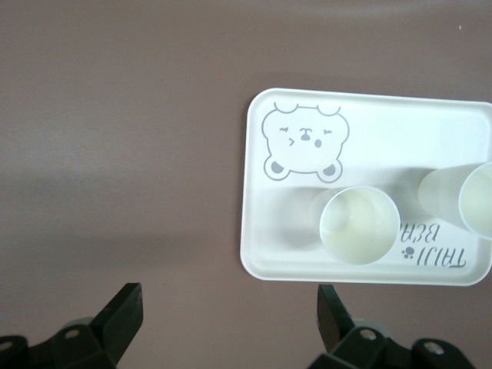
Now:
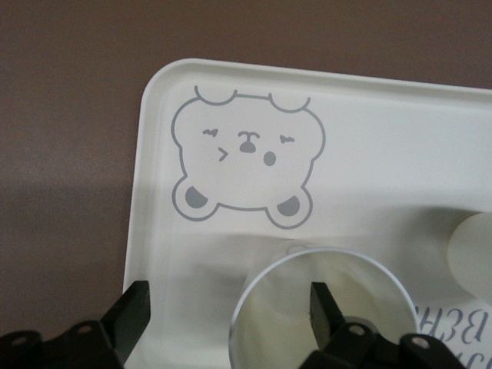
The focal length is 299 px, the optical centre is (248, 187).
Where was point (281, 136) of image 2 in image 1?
[324, 130]
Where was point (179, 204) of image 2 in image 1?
[268, 171]
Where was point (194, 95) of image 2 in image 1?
[274, 108]
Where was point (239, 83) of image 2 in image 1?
[299, 100]
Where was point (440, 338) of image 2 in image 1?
[413, 240]
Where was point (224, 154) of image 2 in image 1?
[292, 141]
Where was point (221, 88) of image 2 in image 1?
[289, 103]
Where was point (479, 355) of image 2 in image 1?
[434, 248]
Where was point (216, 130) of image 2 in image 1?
[287, 128]
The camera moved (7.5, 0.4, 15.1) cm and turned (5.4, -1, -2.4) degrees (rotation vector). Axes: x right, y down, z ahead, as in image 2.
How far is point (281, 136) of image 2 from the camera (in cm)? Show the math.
Same point in image 1: (324, 130)
Lens distortion: small
Corrected for the turn = (324, 130) rotated by (-5.4, 1, 2.4) degrees = (330, 162)
Shift in x = 330 - 281 = 49 px
Pixels from centre = 330 - 248 = 82 px
Depth = (focal length * move right - pixels from centre * move ahead) / shift = (299 * 7.5 - 82 * 15.1) / 49 = (2242.5 - 1238.2) / 49 = 1004.3 / 49 = 20.5 cm
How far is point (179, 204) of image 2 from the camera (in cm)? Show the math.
Same point in image 1: (268, 171)
Lens distortion: small
Corrected for the turn = (268, 171) rotated by (-5.4, 1, 2.4) degrees = (273, 200)
Shift in x = 273 - 179 = 94 px
Pixels from centre = 273 - 248 = 25 px
Depth = (focal length * move right - pixels from centre * move ahead) / shift = (299 * 7.5 - 25 * 15.1) / 94 = (2242.5 - 377.5) / 94 = 1865 / 94 = 19.8 cm
